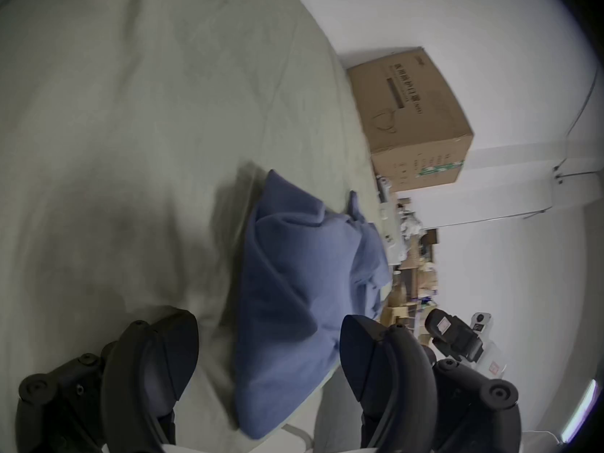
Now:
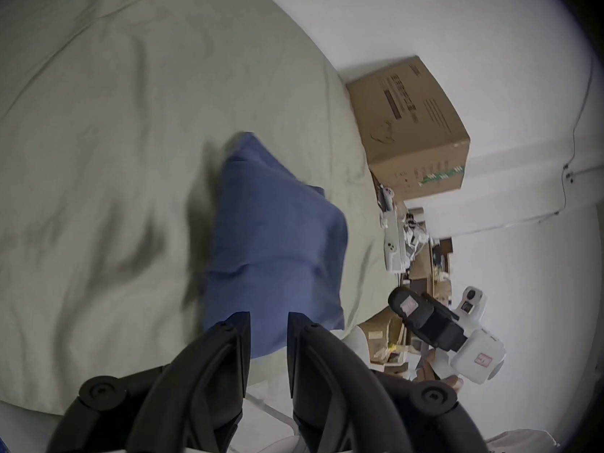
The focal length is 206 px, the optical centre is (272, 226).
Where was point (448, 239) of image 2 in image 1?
[434, 229]
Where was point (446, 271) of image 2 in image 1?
[432, 261]
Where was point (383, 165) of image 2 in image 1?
[383, 155]
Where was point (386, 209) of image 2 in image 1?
[383, 200]
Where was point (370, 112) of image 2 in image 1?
[371, 99]
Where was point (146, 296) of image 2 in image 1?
hidden
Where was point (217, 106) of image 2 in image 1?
[235, 59]
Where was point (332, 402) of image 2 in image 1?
on the gripper
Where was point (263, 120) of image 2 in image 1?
[287, 89]
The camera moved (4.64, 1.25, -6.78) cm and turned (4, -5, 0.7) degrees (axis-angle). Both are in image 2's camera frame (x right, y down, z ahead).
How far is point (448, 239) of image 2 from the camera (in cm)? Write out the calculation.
Match in image 1: (434, 229)
Lens distortion: too large to triangulate
Depth ≈ 217.3 cm
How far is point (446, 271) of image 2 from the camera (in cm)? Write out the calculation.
Match in image 1: (432, 261)
Lens distortion: too large to triangulate
Depth ≈ 215.4 cm
